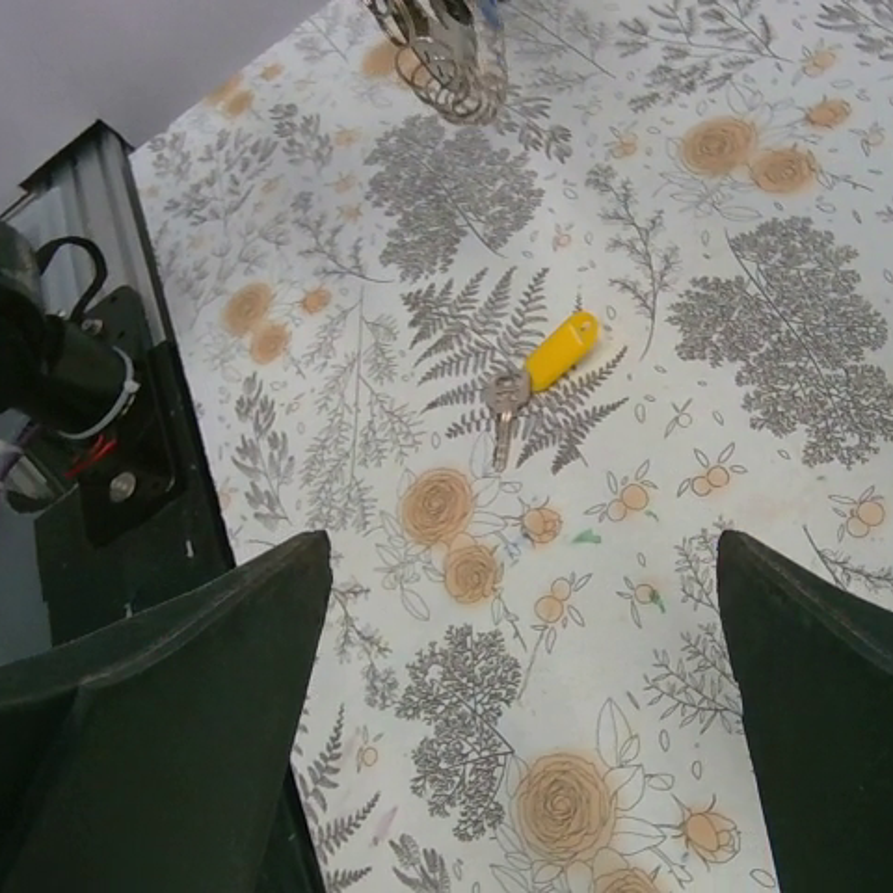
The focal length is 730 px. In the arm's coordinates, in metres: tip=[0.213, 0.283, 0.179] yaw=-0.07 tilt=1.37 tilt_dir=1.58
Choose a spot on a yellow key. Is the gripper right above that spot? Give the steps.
Yellow key: at (573, 339)
Spot straight below the gripper: (675, 685)
Error right in the image ≈ -0.031 m
Error up in the image ≈ 0.159 m
Image right, in the arm's axes = (cos(yaw), sin(yaw)) = (cos(-0.07), sin(-0.07)) = (0.998, -0.070)
Image up, in the arm's axes = (-sin(yaw), cos(yaw)) = (0.070, 0.998)
Move = error right × image right + error up × image up = -0.031 × (0.998, -0.070) + 0.159 × (0.070, 0.998) = (-0.020, 0.161) m
Target = tip + move = (0.213, 0.283) + (-0.020, 0.161) = (0.193, 0.444) m
Length of the move = √((-0.020)² + 0.161²) = 0.162 m
Lined up (within 0.02 m)? 0.162 ≥ 0.02, so no
